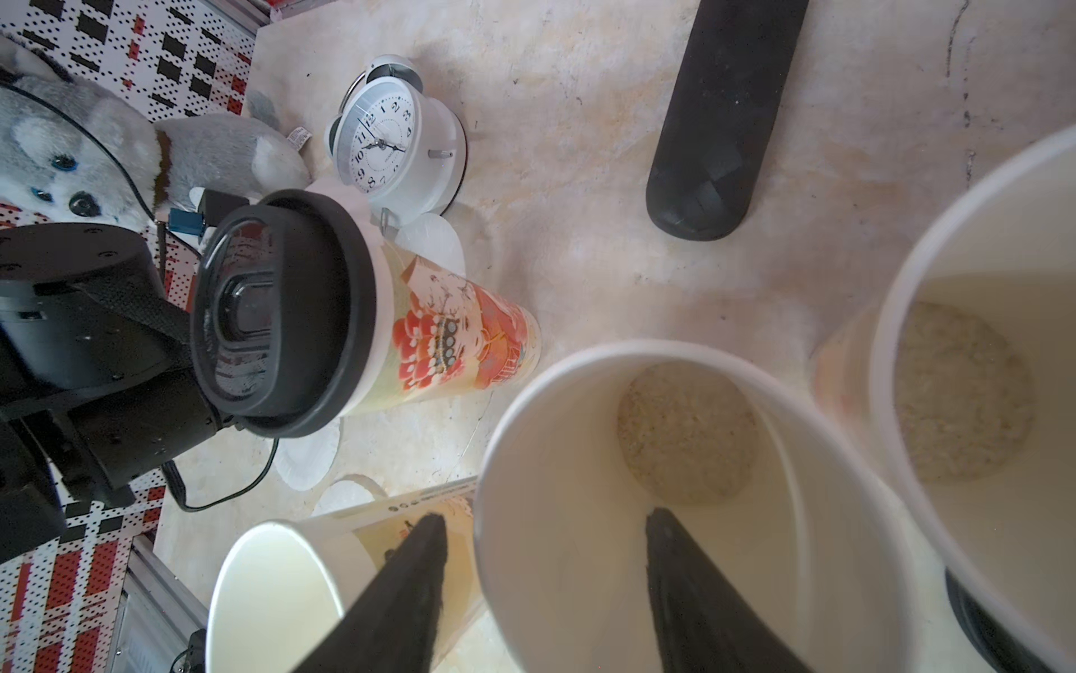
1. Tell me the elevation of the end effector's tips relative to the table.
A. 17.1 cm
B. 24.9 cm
A
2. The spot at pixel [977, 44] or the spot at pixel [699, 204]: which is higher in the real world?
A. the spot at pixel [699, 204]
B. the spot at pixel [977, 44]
A
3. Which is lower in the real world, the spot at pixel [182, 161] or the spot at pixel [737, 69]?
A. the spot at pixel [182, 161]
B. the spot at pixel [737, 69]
B
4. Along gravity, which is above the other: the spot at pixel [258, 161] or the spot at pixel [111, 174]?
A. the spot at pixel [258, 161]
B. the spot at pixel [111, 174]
B
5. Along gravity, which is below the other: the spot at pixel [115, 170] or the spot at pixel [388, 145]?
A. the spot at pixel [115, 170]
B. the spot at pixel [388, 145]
B
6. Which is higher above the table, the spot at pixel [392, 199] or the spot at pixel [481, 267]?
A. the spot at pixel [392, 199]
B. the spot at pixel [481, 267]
A
